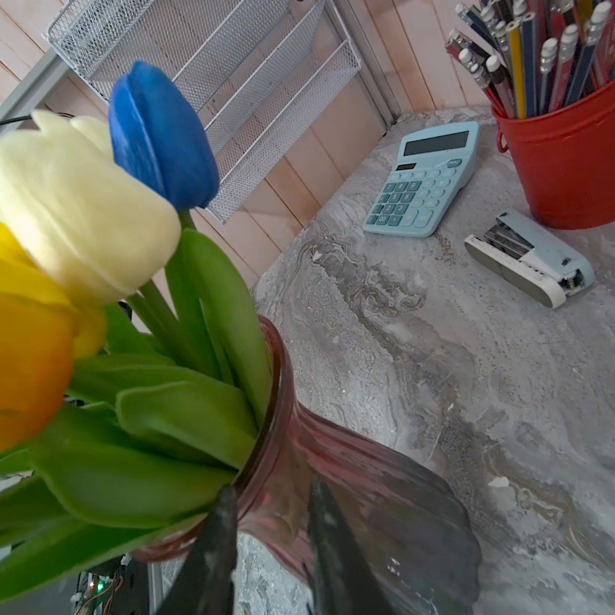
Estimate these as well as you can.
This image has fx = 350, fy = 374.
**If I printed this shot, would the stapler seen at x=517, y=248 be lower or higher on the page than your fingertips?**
In the shot, the stapler seen at x=517, y=248 appears higher than the fingertips.

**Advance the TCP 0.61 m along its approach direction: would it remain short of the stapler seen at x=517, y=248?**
No

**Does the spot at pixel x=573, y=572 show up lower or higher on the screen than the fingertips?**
In the photo, the spot at pixel x=573, y=572 appears lower than the fingertips.

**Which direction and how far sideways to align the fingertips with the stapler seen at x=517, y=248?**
From here, 21.6 cm to the right.

